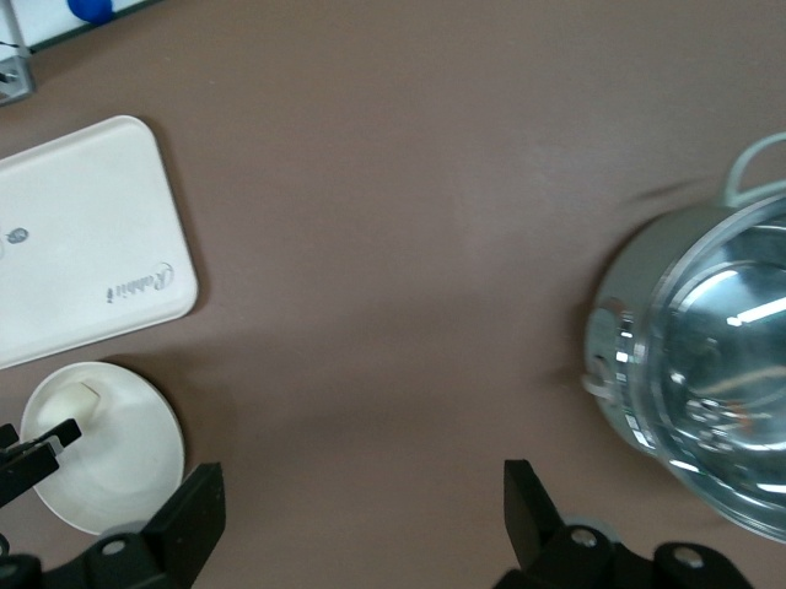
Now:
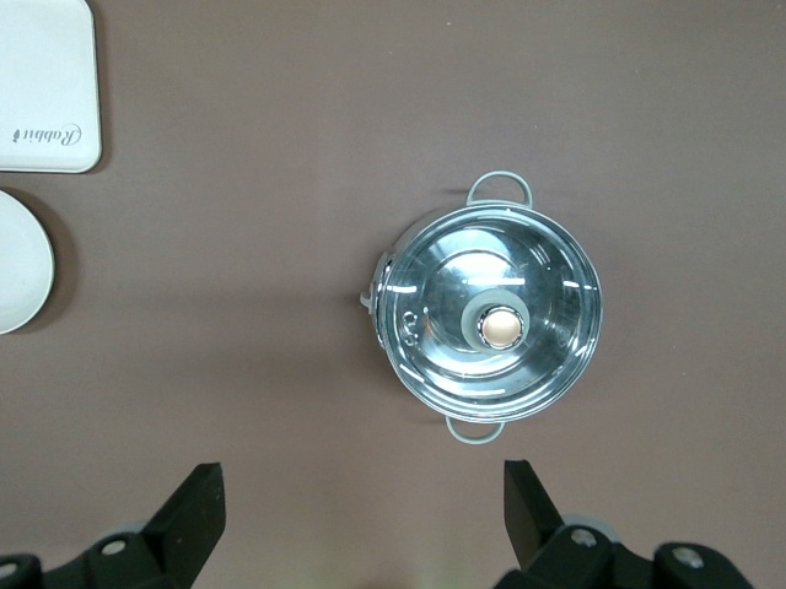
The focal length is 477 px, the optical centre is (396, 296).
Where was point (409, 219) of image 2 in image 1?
[601, 249]
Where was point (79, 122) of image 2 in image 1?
[167, 258]
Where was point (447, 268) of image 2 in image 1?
[689, 302]
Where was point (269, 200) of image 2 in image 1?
[408, 282]
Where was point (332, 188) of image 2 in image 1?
[484, 241]
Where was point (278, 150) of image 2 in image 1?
[401, 215]
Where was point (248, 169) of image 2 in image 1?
[371, 251]
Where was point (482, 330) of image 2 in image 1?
out of view
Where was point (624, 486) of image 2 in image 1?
out of view
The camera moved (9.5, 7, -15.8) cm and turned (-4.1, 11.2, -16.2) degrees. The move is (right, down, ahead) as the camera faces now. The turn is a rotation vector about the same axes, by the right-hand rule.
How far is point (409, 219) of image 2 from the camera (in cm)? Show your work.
Same point in image 1: (601, 249)
Lens distortion: small
Corrected for the turn = (601, 249) rotated by (4.1, -11.2, 16.2) degrees = (509, 262)
Shift in x = 509 − 409 = 100 px
Pixels from centre = 509 − 396 = 113 px
Depth = (focal length × move right − pixels from centre × move ahead) / shift = (477 × 9.5 − 113 × (-15.8)) / 100 = (4531.5 − (-1785.4)) / 100 = 6316.9 / 100 = 63.2 cm
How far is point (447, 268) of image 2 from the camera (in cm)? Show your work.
Same point in image 1: (689, 302)
Lens distortion: small
Corrected for the turn = (689, 302) rotated by (4.1, -11.2, 16.2) degrees = (566, 331)
Shift in x = 566 − 447 = 119 px
Pixels from centre = 566 − 396 = 170 px
Depth = (focal length × move right − pixels from centre × move ahead) / shift = (477 × 9.5 − 170 × (-15.8)) / 119 = (4531.5 − (-2686)) / 119 = 7217.5 / 119 = 60.7 cm
